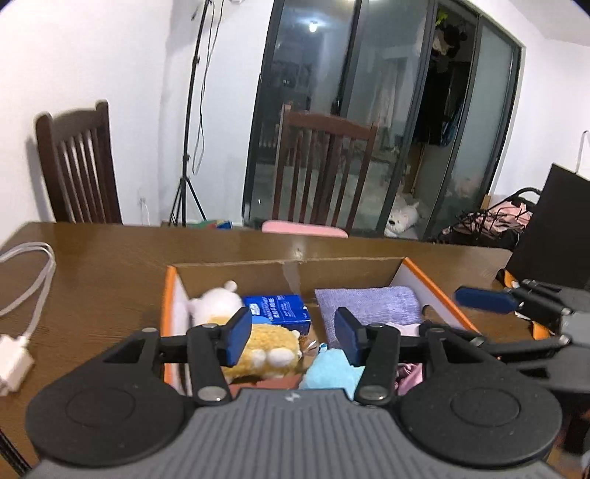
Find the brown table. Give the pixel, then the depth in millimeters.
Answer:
(111, 258), 377 millimeters

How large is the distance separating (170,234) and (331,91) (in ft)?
5.549

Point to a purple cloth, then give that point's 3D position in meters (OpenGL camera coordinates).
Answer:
(369, 302), at (0.097, -0.072, -0.339)

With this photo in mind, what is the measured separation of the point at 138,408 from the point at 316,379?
19.6 centimetres

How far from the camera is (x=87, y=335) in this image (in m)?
0.247

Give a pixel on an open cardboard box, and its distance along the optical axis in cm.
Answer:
(236, 266), 31.6 cm

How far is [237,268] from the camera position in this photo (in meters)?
0.317

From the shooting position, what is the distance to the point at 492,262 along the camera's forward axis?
2.008 ft

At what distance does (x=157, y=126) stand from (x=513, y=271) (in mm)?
1850

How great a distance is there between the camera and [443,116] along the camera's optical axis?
249.8 cm

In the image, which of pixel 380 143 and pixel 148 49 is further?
pixel 380 143

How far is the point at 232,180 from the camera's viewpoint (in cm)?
177.6

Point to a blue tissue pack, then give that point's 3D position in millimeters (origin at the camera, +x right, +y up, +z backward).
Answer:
[280, 308], at (-16, -73, -323)

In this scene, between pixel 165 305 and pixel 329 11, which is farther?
pixel 329 11

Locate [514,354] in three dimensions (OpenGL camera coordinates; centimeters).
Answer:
(12.7, -6.2, -11.1)

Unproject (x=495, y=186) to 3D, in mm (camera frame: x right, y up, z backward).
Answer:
(2003, 594, -2159)

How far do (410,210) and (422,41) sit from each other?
1.644 m

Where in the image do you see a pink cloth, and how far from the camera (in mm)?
[409,376], 240 mm

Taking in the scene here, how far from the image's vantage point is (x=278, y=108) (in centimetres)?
170.1

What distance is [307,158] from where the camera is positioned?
1.128 m

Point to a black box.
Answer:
(549, 228)

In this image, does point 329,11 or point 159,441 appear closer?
point 159,441

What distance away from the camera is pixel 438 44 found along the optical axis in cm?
200.2
